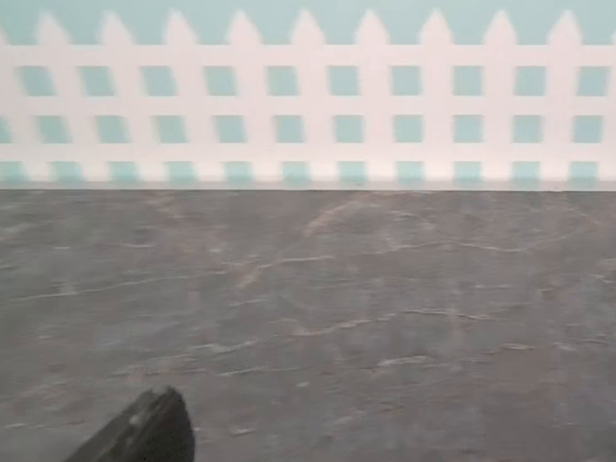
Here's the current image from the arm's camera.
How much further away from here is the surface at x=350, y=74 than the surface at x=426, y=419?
about 160mm
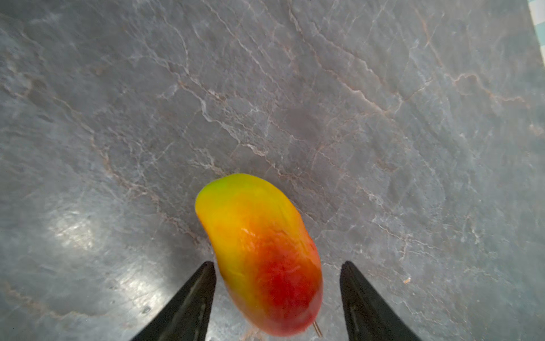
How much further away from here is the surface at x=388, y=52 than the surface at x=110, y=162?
about 62mm
